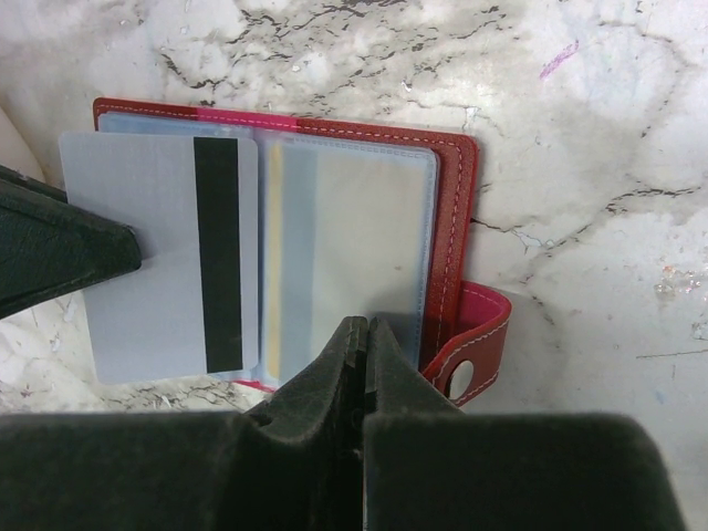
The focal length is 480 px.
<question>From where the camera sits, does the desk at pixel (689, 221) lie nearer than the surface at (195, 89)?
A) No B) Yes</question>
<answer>B</answer>
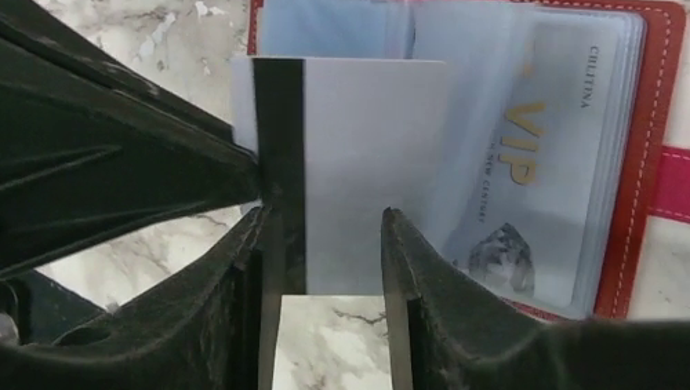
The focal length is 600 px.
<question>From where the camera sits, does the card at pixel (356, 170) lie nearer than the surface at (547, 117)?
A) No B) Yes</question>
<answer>B</answer>
